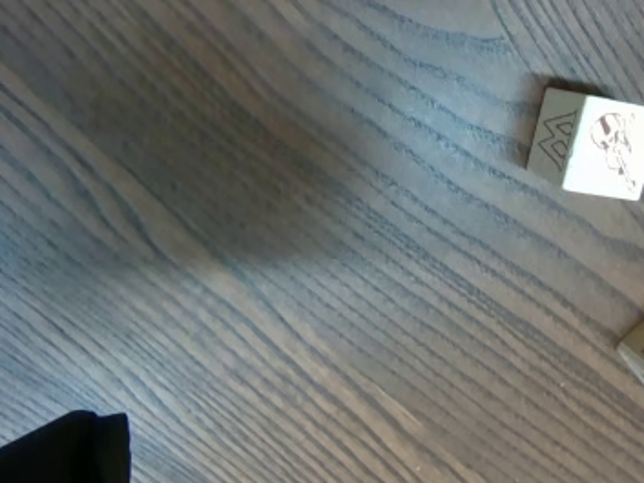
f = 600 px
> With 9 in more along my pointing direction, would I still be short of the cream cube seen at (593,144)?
No.
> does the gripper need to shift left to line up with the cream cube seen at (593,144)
No.
